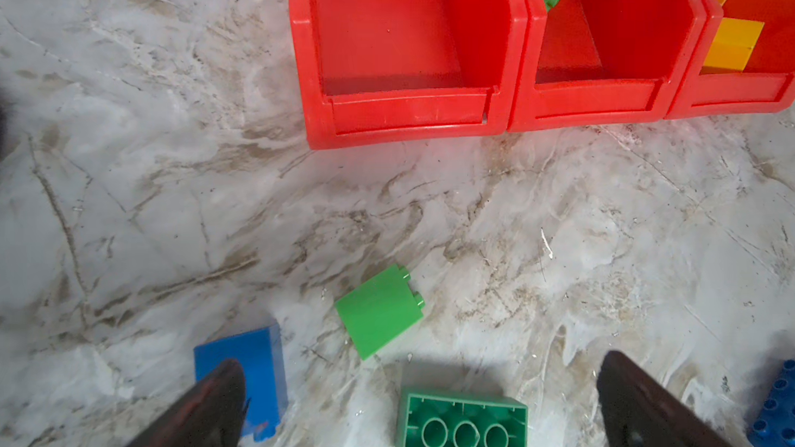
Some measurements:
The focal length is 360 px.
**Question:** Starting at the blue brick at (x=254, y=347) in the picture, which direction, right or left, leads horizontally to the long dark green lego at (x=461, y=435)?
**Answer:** Right

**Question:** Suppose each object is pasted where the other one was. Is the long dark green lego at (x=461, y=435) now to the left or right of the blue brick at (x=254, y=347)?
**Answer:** Left

